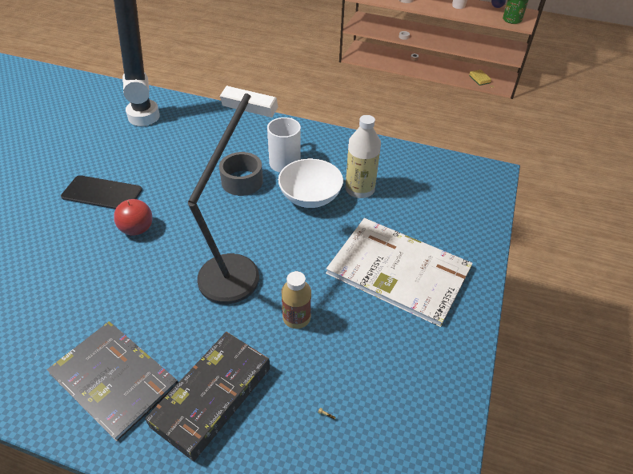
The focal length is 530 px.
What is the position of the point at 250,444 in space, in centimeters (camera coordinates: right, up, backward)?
(-9.8, -31.0, -79.4)

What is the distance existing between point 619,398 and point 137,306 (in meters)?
1.381

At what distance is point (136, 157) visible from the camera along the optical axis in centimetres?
124.7

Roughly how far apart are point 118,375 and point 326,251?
0.441m

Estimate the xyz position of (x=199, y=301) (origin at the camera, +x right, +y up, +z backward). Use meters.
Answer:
(-0.213, -0.118, -0.968)

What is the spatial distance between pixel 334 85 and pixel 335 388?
2.067 metres

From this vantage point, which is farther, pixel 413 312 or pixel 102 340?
pixel 413 312

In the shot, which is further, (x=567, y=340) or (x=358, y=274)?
(x=567, y=340)

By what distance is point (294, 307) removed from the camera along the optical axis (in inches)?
34.84

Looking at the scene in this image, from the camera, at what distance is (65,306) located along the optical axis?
3.136ft

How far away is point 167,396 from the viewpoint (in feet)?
2.646

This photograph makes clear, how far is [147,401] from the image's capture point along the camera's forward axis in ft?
2.700

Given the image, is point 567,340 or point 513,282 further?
point 513,282

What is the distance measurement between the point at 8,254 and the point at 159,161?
37.6 cm

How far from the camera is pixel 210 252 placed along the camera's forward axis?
104.9cm

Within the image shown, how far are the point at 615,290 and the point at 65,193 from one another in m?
1.721

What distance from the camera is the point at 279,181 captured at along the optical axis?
3.685 ft

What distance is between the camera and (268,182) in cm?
119.4

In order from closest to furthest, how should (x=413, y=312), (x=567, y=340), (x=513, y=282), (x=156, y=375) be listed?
(x=156, y=375)
(x=413, y=312)
(x=567, y=340)
(x=513, y=282)

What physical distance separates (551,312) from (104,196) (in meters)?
1.408

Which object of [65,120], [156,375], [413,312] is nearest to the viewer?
[156,375]

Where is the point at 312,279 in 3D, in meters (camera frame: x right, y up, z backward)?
(-0.008, -0.081, -1.008)

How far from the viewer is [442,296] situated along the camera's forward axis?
3.174ft
